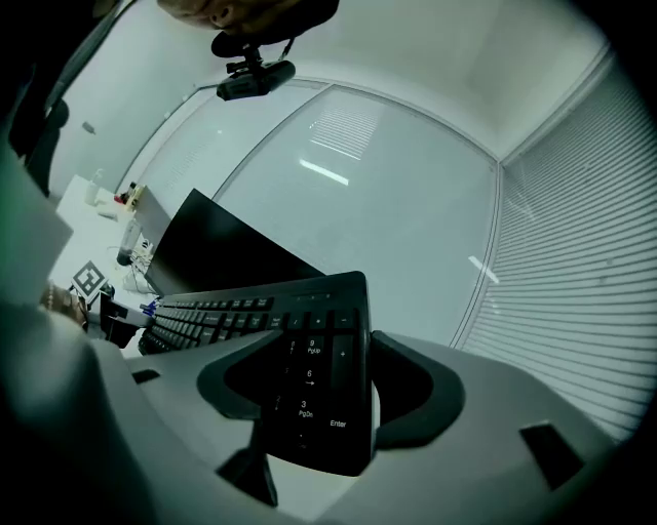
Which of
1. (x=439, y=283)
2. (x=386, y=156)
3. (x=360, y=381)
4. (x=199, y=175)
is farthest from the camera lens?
(x=199, y=175)

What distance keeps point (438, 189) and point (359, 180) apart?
1.237 feet

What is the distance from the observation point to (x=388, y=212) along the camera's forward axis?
1.941ft

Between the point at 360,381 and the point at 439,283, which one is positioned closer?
the point at 360,381

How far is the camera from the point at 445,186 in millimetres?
597

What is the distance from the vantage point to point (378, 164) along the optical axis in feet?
2.09

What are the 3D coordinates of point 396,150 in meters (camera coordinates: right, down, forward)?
(0.342, -0.541, 0.646)

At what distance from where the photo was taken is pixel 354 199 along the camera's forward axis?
24.10 inches

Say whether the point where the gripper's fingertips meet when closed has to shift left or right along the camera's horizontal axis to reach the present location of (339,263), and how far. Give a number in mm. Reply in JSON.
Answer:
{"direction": "right", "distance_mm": 48}

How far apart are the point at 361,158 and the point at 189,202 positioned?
0.73 meters

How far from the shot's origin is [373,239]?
0.58 metres

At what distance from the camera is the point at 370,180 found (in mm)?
623

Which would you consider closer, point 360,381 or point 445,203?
point 360,381

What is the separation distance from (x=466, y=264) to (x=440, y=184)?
0.39 m

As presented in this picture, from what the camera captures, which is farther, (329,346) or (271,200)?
(271,200)

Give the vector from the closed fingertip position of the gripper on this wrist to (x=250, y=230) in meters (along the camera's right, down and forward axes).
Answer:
(-0.221, -0.136, 0.322)

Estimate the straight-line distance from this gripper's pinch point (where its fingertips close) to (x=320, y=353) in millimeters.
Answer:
16

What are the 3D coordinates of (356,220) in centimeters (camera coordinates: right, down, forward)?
(11.2, -14.7, 59.5)

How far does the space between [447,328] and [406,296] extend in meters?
0.23

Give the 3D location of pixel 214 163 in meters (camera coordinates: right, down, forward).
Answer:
(-0.683, -0.569, 0.719)

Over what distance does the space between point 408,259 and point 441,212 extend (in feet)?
0.92

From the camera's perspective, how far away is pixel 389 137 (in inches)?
26.15

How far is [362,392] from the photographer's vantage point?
7.6 cm

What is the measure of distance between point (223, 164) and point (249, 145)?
0.623 ft

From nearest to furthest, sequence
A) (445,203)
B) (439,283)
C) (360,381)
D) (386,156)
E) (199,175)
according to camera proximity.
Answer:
(360,381), (439,283), (445,203), (386,156), (199,175)

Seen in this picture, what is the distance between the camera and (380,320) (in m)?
0.53

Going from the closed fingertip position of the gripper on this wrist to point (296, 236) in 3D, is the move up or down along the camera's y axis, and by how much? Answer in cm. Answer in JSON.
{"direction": "up", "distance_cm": 14.0}
